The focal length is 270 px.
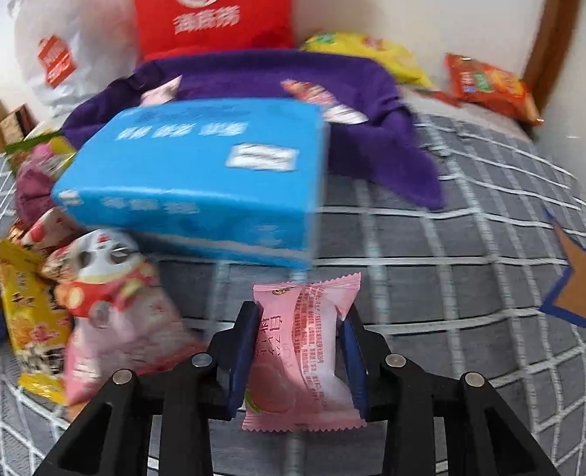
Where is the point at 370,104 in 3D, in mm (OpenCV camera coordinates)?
(68, -118, 210)

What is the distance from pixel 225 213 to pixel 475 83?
42.8 centimetres

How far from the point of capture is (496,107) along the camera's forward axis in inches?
11.94

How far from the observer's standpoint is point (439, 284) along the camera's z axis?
0.445 ft

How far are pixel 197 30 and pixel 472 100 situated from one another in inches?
16.37

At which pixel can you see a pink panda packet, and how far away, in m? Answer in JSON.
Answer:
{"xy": [118, 298], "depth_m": 0.089}

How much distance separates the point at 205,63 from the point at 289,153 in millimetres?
307

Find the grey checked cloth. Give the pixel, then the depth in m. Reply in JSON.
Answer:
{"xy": [446, 250], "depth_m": 0.148}

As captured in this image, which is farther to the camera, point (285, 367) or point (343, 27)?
point (343, 27)

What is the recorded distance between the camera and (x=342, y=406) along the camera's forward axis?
8.5cm

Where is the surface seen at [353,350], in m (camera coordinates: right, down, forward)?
(0.021, 0.039, 0.086)

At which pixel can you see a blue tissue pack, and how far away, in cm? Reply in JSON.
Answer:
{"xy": [206, 179], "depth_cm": 10.5}

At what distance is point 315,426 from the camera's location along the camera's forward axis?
0.09 meters

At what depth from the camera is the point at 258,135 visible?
118 mm

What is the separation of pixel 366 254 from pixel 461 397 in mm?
99

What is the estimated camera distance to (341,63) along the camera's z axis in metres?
0.28

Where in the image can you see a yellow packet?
[29,315]

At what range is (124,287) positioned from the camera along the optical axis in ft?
0.30

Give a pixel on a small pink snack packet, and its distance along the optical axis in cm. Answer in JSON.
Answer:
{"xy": [301, 350], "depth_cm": 9.2}

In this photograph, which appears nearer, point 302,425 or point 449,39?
point 302,425

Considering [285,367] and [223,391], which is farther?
[285,367]

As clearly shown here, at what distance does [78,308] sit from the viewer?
0.08 metres
